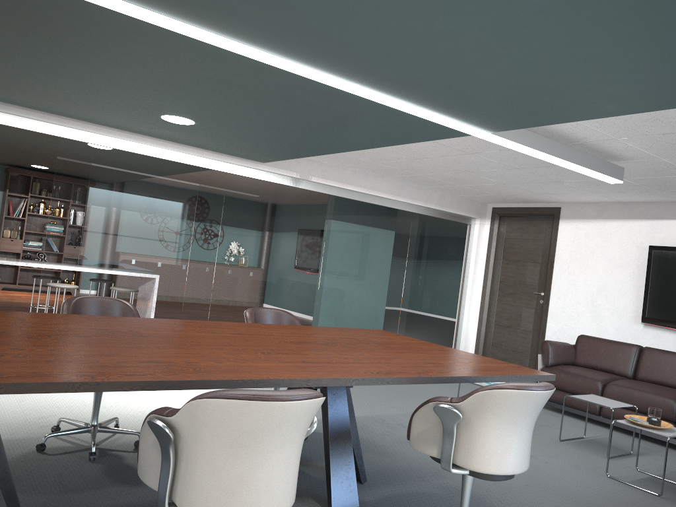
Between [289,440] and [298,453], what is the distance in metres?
0.09

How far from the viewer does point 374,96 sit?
308 centimetres

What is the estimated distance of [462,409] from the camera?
225 centimetres

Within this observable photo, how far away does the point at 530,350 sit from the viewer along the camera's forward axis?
725 centimetres

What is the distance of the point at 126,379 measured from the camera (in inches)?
66.8

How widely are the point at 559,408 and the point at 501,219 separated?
9.61 ft

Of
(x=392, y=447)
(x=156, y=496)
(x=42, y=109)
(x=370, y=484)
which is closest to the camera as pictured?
(x=156, y=496)

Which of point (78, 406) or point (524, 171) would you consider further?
point (524, 171)

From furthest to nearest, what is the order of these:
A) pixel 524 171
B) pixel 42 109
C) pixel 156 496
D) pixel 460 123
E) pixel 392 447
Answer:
pixel 524 171, pixel 42 109, pixel 392 447, pixel 460 123, pixel 156 496

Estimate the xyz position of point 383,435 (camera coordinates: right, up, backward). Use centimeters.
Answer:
(31, -124, -399)

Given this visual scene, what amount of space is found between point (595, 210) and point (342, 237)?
115 inches

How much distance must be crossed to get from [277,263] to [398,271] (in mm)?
1724

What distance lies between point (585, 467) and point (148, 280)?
3908 mm

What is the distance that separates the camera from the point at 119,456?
299cm

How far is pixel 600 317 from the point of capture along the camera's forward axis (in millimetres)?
6533

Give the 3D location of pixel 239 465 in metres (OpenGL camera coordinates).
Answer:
(-0.26, -0.57, -1.56)

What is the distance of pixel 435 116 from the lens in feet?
10.9

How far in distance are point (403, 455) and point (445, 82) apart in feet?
7.29

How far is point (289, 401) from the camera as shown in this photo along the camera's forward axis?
1.54 metres

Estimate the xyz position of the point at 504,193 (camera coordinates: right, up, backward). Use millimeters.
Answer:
(1965, 707, -6930)

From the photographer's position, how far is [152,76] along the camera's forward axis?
3.29m

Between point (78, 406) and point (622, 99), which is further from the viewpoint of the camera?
point (78, 406)

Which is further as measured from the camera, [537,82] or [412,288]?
[412,288]
